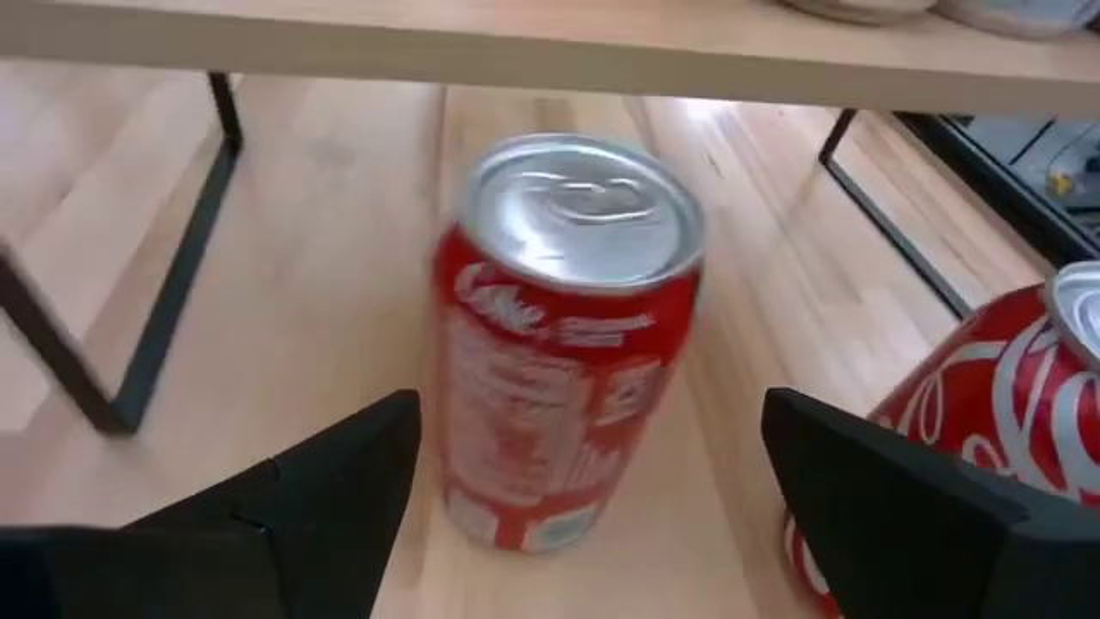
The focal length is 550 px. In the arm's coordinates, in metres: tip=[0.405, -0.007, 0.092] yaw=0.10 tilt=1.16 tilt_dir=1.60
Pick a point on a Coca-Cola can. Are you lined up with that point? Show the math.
Coca-Cola can: at (568, 269)
Spot straight below the gripper: (533, 588)
Offset right in the image ≈ -0.009 m (measured in the arm's xy plane; from this camera angle, the point appears right of the landing spot)
Offset up in the image ≈ 0.018 m
Image right, in the arm's axes = (cos(yaw), sin(yaw)) = (cos(0.10), sin(0.10)) = (0.995, 0.100)
Image up, in the arm's axes = (-sin(yaw), cos(yaw)) = (-0.100, 0.995)
Move = offset right × image right + offset up × image up = -0.009 × (0.995, 0.100) + 0.018 × (-0.100, 0.995) = (-0.011, 0.017) m
Goal = tip + move = (0.405, -0.007) + (-0.011, 0.017) = (0.394, 0.010) m
Distance to move = √((-0.011)² + 0.017²) = 0.02025 m
Lined up (within 0.02 m)? 0.02025 ≥ 0.02, so no
